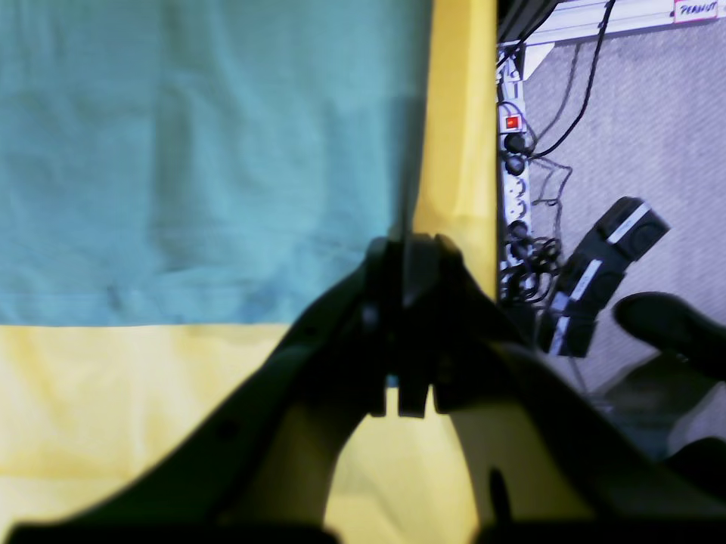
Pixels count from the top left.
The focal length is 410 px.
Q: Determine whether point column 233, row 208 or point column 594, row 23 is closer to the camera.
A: Point column 233, row 208.
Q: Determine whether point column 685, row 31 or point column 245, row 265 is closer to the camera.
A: Point column 245, row 265.
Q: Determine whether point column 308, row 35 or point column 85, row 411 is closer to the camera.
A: Point column 308, row 35.
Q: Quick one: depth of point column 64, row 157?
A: 198 mm.
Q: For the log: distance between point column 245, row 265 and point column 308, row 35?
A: 99 mm.
